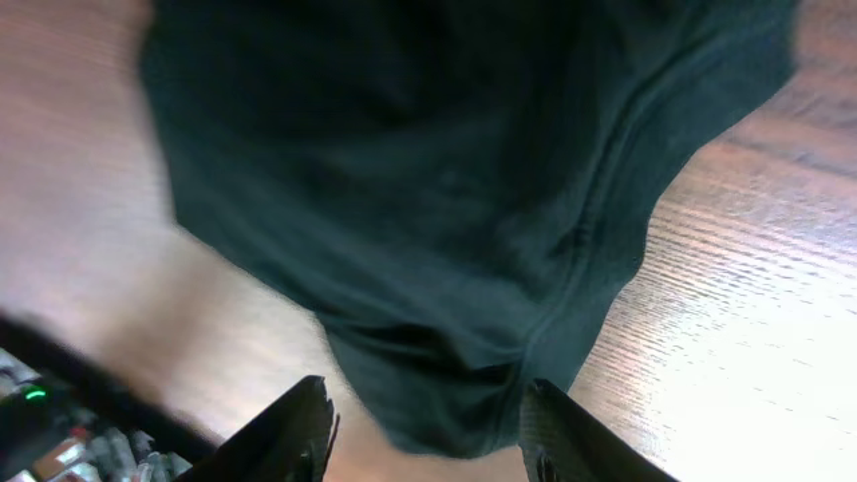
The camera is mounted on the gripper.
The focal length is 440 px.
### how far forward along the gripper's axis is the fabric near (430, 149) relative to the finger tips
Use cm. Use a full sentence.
To be level with the fabric near (430, 149), the gripper must still advance 6.8 centimeters.

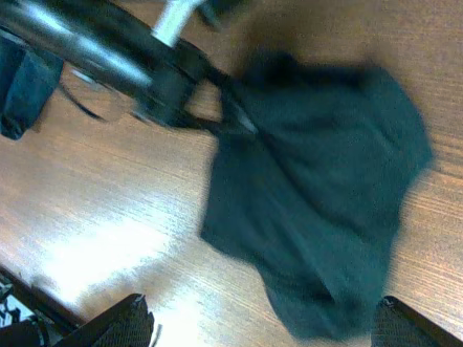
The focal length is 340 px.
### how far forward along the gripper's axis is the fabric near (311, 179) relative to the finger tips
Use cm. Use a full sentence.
To be level with the fabric near (311, 179), the gripper must still advance 21.1 centimeters.

